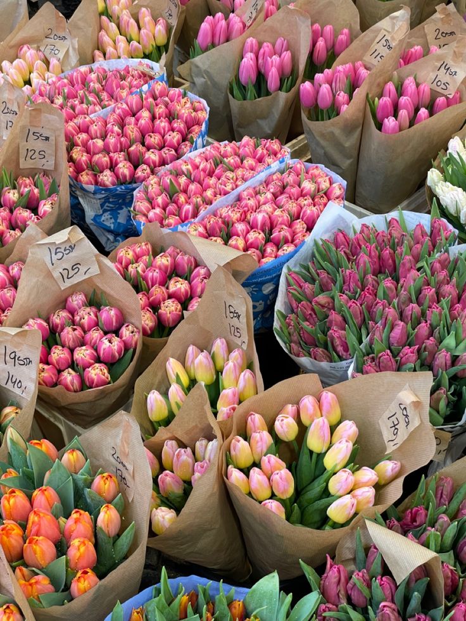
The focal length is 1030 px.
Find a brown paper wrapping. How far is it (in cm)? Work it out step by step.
Location: (368, 454)
Endpoints: (248, 555), (423, 373)
Size in the image = √((423 - 248)² + (555 - 373)²) = 252 px
Actual size ≈ 38.0 cm
Depth = focal length × actual size / size in the image = 1030 × 38.0 / 252 = 155.3 cm
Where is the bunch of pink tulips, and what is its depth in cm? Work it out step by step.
Location: (202, 180)
Endpoints: (134, 213), (278, 141)
Size in the image = √((278 - 134)² + (213 - 141)²) = 161 px
Actual size ≈ 32.9 cm
Depth = focal length × actual size / size in the image = 1030 × 32.9 / 161 = 210.5 cm
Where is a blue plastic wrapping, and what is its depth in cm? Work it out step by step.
Location: (118, 198)
Endpoints: (91, 228), (202, 99)
Size in the image = √((202 - 91)² + (228 - 99)²) = 170 px
Actual size ≈ 36.7 cm
Depth = focal length × actual size / size in the image = 1030 × 36.7 / 170 = 222.4 cm
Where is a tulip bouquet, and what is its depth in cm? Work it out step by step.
Location: (355, 287)
Endpoints: (284, 343), (442, 220)
Size in the image = √((442 - 284)² + (343 - 220)²) = 200 px
Actual size ≈ 36.0 cm
Depth = focal length × actual size / size in the image = 1030 × 36.0 / 200 = 185.4 cm
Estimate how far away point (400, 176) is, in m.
2.240
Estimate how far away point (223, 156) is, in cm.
218.8
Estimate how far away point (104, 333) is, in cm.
181.3
